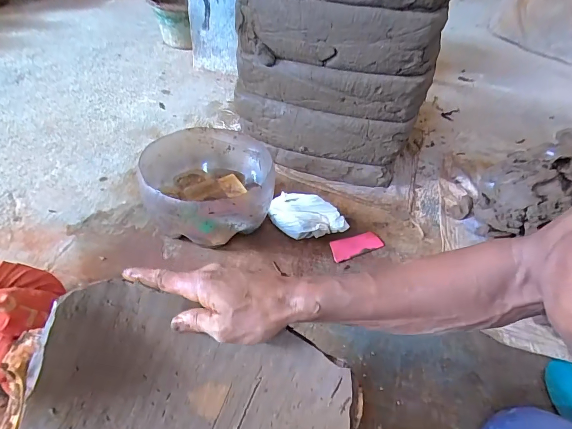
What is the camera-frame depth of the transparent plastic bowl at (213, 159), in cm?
71.3
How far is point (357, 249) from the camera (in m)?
0.703
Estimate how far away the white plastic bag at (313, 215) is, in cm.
70.3
